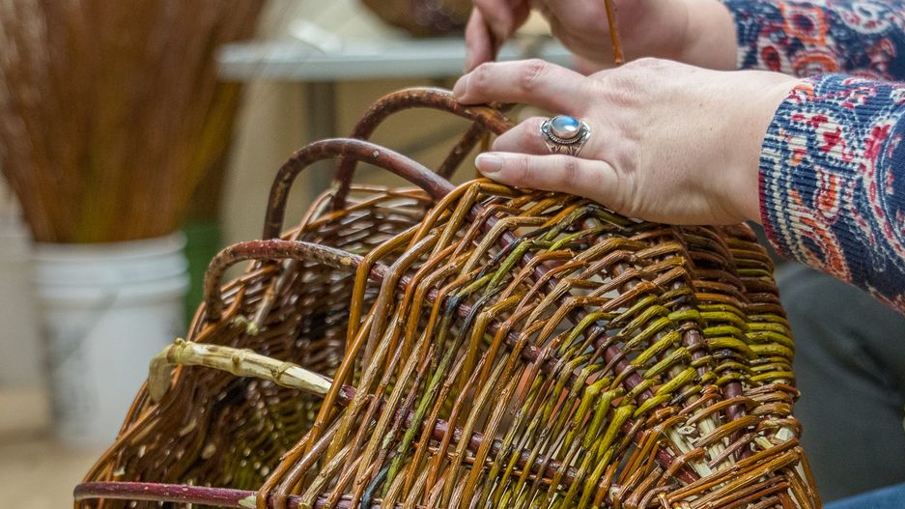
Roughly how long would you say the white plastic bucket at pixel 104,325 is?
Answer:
approximately 13.8 in
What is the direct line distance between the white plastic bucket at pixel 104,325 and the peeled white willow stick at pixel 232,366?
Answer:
approximately 76.6 in
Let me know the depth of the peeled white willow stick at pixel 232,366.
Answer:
approximately 41.3 in
